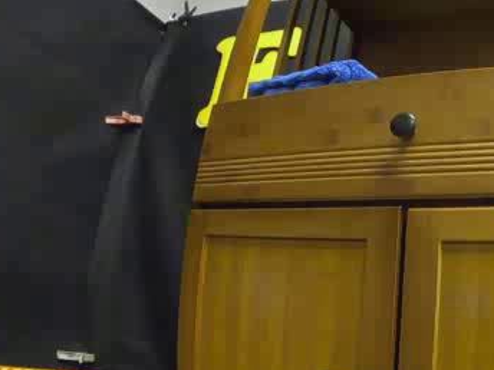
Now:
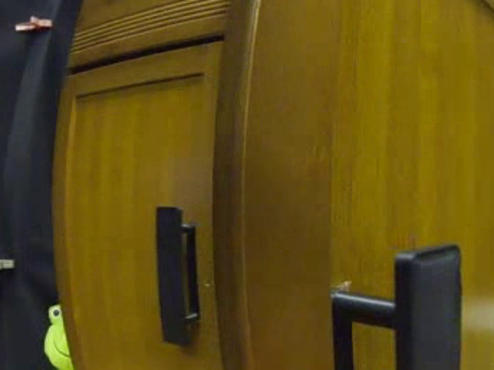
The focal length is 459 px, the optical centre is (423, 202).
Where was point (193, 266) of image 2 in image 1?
out of view
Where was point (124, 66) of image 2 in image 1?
[267, 213]
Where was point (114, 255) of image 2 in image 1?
out of view
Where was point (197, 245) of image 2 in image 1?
out of view
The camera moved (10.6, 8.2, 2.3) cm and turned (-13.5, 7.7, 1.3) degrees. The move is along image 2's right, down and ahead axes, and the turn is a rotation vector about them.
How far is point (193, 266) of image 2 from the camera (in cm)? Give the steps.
Same point in image 1: out of view, so can't triangulate
Depth by eye ≈ 40.7 cm
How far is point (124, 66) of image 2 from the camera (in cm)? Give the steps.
Same point in image 1: (267, 213)
Lens distortion: too large to triangulate
Depth by eye ≈ 41.6 cm
